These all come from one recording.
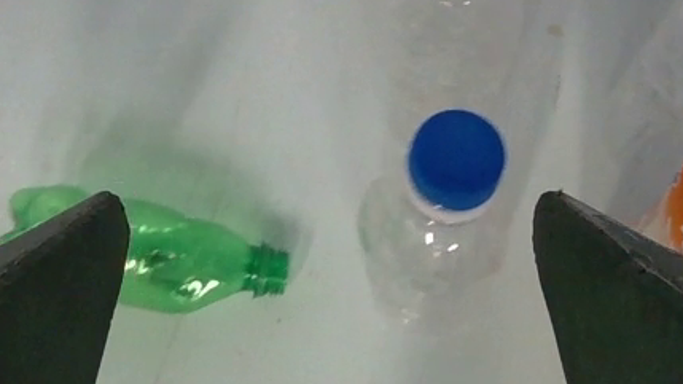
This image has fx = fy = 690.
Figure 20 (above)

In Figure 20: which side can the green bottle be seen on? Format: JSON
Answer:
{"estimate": "left"}
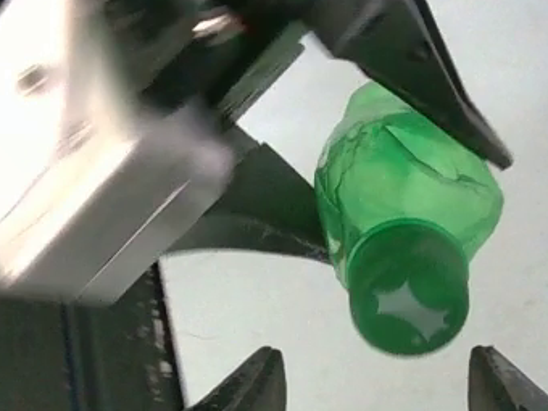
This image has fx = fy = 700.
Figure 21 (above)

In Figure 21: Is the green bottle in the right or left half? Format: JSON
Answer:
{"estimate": "right"}
